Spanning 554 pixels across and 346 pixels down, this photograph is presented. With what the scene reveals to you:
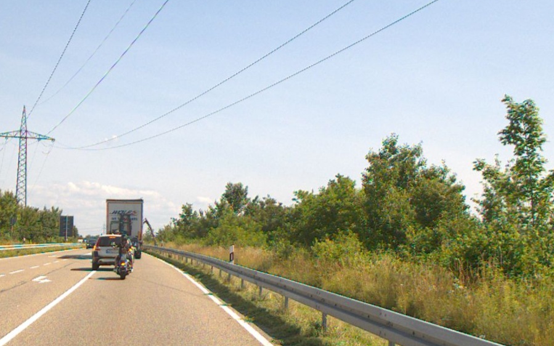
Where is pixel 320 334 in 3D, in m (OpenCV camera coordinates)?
(0.60, 2.17, 14.06)

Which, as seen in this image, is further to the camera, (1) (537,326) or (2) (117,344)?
(1) (537,326)

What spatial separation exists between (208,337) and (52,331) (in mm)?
2437

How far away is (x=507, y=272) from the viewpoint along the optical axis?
20.3 metres

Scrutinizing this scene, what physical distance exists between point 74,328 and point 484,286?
7823 millimetres

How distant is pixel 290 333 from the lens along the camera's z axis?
14983 mm

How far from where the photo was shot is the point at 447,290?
21259mm

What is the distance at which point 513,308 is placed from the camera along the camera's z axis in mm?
17468

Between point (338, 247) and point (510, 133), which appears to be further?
point (338, 247)

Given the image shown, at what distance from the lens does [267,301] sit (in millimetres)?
20964

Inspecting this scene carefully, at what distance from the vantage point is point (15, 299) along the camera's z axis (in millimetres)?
21914

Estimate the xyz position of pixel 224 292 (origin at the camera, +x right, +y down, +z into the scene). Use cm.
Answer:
(-138, 298, 2604)

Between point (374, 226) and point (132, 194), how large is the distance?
30847mm

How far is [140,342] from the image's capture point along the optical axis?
13.7m

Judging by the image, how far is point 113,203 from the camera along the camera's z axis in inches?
2708

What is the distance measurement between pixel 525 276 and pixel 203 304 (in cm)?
672

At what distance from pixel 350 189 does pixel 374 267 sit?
59.4ft

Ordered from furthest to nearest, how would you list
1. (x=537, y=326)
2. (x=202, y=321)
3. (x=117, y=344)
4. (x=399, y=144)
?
(x=399, y=144) → (x=202, y=321) → (x=537, y=326) → (x=117, y=344)

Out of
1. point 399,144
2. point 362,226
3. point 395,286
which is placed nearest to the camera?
point 395,286

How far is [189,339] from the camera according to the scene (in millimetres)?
14257

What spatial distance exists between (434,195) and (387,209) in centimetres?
198

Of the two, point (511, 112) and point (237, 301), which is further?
point (511, 112)

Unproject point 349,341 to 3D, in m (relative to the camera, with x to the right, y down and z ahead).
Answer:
(0.98, 2.16, 13.44)
